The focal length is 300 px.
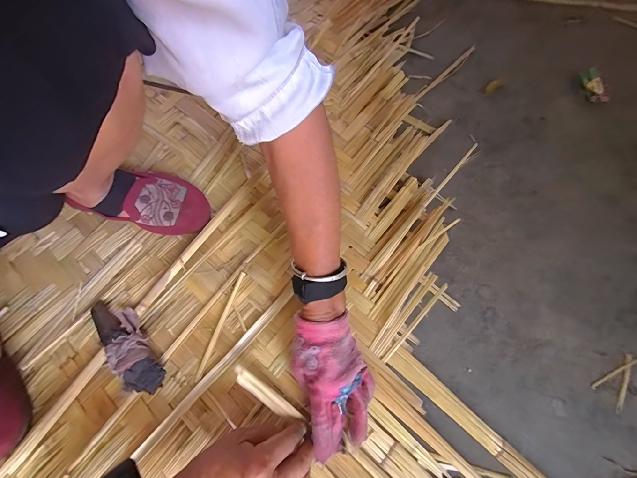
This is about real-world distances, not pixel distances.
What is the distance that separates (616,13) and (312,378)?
98.7 cm

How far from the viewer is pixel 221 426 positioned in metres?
0.350

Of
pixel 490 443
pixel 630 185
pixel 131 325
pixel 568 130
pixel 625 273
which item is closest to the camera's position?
pixel 490 443

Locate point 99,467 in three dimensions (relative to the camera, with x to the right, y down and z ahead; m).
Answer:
(-0.244, 0.254, 0.332)

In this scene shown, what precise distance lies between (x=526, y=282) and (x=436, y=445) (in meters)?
0.253

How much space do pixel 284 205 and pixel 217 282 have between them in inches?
7.59

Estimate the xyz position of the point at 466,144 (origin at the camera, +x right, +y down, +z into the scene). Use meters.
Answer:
(0.256, -0.163, 0.517)

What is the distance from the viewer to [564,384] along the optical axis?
375 mm

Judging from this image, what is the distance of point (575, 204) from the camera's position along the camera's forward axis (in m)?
0.480

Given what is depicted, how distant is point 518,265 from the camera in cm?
43.4

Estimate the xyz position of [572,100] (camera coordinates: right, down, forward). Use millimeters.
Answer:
(482, -262, 567)

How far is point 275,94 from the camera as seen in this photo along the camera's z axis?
21.4cm

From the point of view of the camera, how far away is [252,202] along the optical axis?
1.573 feet

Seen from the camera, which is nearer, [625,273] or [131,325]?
[131,325]

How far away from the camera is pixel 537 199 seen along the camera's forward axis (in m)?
0.480

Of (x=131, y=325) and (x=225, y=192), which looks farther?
(x=225, y=192)

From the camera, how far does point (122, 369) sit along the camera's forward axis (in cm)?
35.0

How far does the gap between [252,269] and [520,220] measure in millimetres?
417

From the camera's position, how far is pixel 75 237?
458 millimetres

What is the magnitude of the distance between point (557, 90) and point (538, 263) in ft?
1.241

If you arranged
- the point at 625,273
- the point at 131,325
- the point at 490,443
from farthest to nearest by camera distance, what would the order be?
the point at 625,273, the point at 131,325, the point at 490,443

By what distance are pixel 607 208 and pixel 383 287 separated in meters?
0.400

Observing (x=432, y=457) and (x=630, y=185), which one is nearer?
(x=432, y=457)
